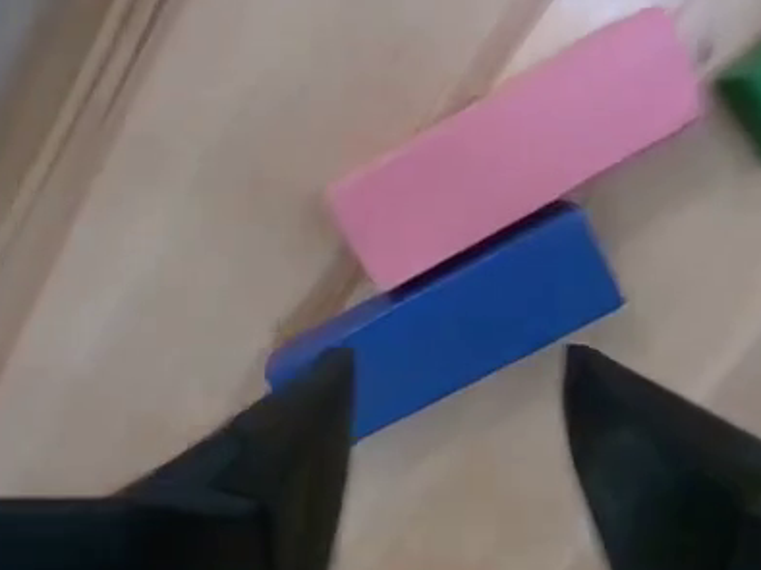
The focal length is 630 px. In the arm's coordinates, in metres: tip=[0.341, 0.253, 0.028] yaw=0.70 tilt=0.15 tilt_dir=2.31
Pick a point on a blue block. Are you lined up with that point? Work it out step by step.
Blue block: pixel (450, 333)
Where the gripper would land: (457, 341)
Error right in the picture ≈ -0.002 m
Error up in the picture ≈ 0.001 m
Picture right, in the arm's axes = (cos(yaw), sin(yaw)) = (cos(0.70), sin(0.70)) = (0.765, 0.644)
Picture up, in the arm's axes = (-sin(yaw), cos(yaw)) = (-0.644, 0.765)
Move = error right × picture right + error up × picture up = -0.002 × (0.765, 0.644) + 0.001 × (-0.644, 0.765) = (-0.002, -0.001) m
Target = tip + move = (0.341, 0.253) + (-0.002, -0.001) = (0.339, 0.252) m
Distance to move = √((-0.002)² + (-0.001)²) = 0.002 m
Lined up (within 0.02 m)? 0.002 < 0.02, so yes
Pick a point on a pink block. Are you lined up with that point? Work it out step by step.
Pink block: pixel (520, 136)
Where the gripper would land: (457, 341)
Error right in the picture ≈ 0.012 m
Error up in the picture ≈ 0.041 m
Picture right, in the arm's axes = (cos(yaw), sin(yaw)) = (cos(0.70), sin(0.70)) = (0.765, 0.644)
Picture up, in the arm's axes = (-sin(yaw), cos(yaw)) = (-0.644, 0.765)
Move = error right × picture right + error up × picture up = 0.012 × (0.765, 0.644) + 0.041 × (-0.644, 0.765) = (-0.017, 0.039) m
Target = tip + move = (0.341, 0.253) + (-0.017, 0.039) = (0.324, 0.292) m
Distance to move = √((-0.017)² + 0.039²) = 0.043 m
Lined up (within 0.02 m)? 0.043 ≥ 0.02, so no
